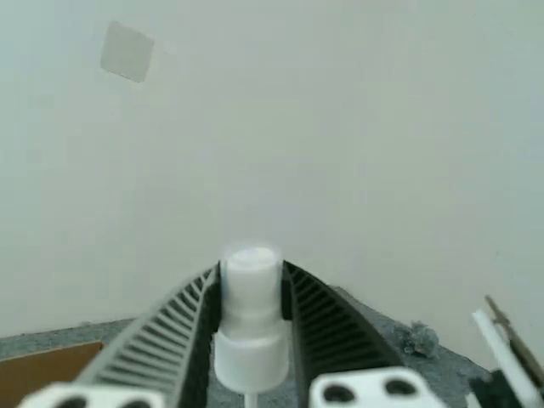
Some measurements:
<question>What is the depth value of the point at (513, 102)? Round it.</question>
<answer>24 inches</answer>
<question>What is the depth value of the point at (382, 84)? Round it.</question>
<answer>31 inches</answer>
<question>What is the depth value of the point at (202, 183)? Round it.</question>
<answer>24 inches</answer>
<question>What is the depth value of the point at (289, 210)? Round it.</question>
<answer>30 inches</answer>
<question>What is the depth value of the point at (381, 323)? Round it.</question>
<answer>30 inches</answer>
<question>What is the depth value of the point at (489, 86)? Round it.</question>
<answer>25 inches</answer>
